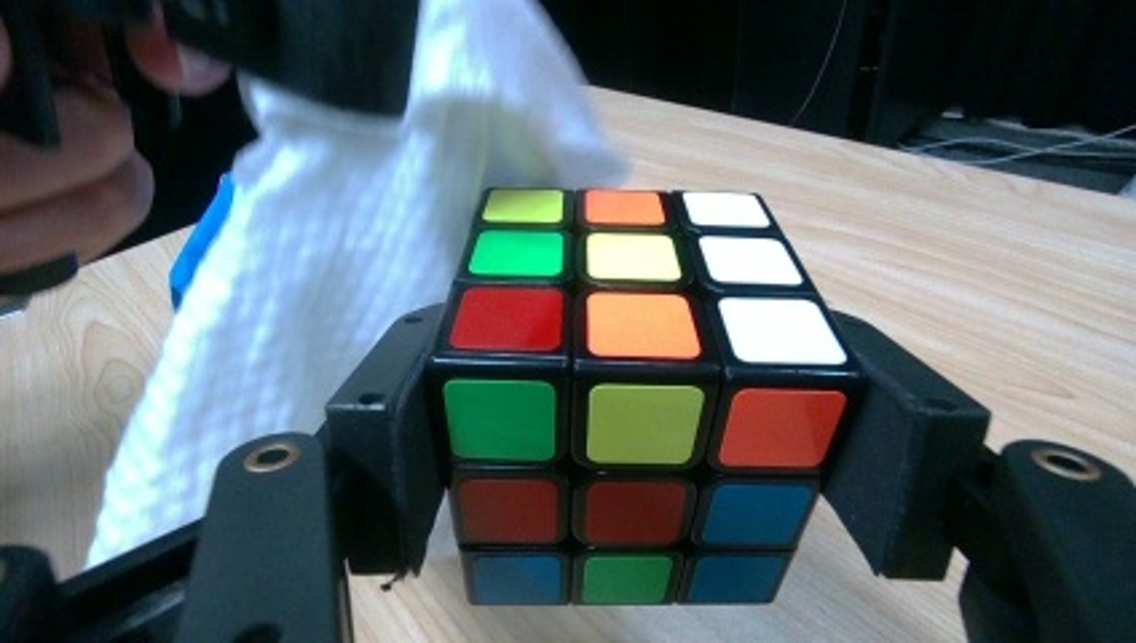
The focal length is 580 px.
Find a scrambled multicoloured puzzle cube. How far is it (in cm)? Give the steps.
Location: (639, 403)
Opposite edges: (435, 397), (853, 397)
Apparent size = 853 − 435 = 418 px
Physical size ≈ 5.0 cm
Distance from the camera = focal length × physical size / apparent size = 580 × 5.0 / 418 = 6.9 cm
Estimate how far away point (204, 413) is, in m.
0.103
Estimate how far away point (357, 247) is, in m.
0.107
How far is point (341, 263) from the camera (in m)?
0.107
